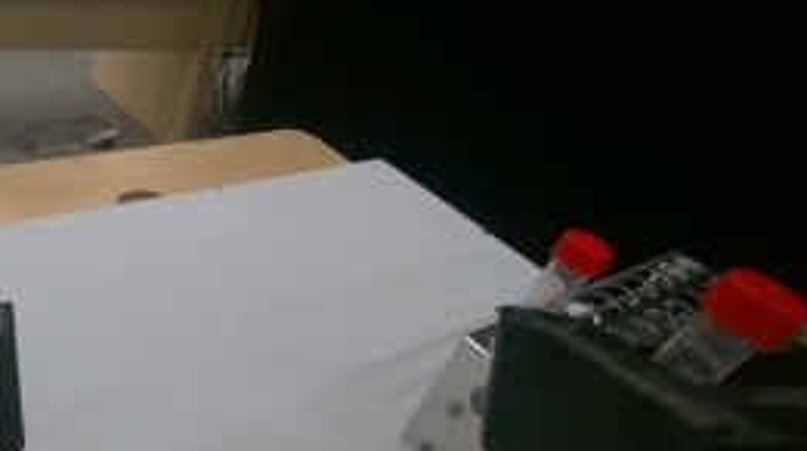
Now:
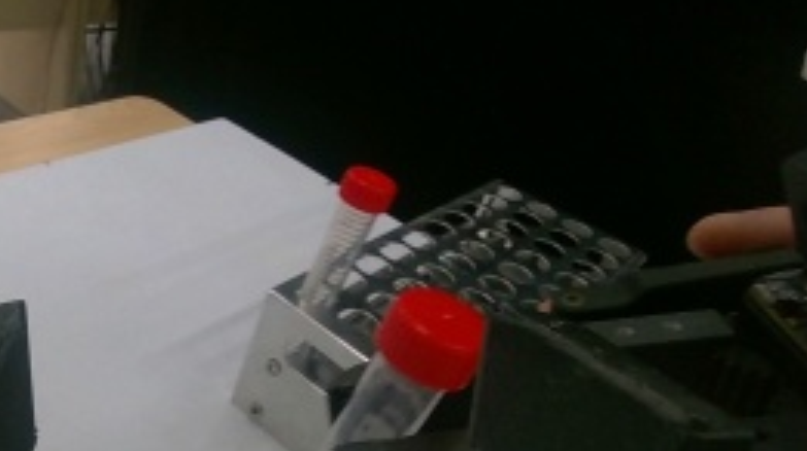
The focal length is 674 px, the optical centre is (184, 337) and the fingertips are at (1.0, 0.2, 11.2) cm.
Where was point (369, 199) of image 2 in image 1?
[586, 261]
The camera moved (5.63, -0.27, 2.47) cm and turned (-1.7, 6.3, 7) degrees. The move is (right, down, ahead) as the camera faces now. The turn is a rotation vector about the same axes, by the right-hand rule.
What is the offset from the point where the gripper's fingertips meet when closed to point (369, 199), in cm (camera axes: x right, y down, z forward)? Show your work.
Same point in image 1: (586, 261)
Lens distortion: small
Corrected for the turn = (586, 261) rotated by (1.7, -6.3, -7) degrees = (481, 204)
Parallax in x = 481 - 369 = 112 px
Pixels from centre = 481 - 184 = 297 px
Depth = (focal length × move right - pixels from centre × move ahead) / parallax = (674 × 5.63 - 297 × 2.47) / 112 = (3794.62 - 733.59) / 112 = 3061.03 / 112 = 27.3 cm
Right of the camera = (x - centre x) × depth / focal length = (369 - 184) × 27.3 / 674 = 7.5 cm
Down from the camera = (y - centre y) × depth / focal length = (199 - 337) × 27.3 / 674 = -5.6 cm
From the fingertips = (right, down, depth) - fingertips = (7.5, -5.6, 27.3) - (1.0, 0.2, 11.2) = (6.5, -5.8, 16.1) cm
Would the fingertips close on that exact spot? no
